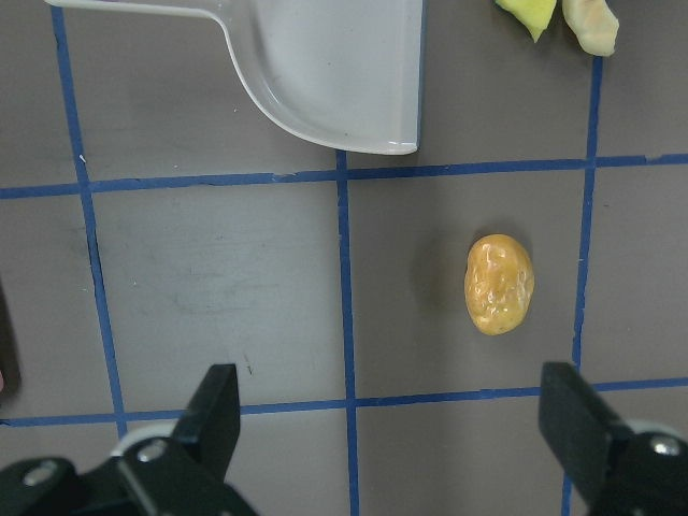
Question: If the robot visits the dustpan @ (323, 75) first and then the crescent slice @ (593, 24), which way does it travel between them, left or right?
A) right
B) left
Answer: A) right

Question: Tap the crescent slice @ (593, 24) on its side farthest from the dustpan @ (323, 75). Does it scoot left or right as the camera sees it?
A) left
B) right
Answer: A) left

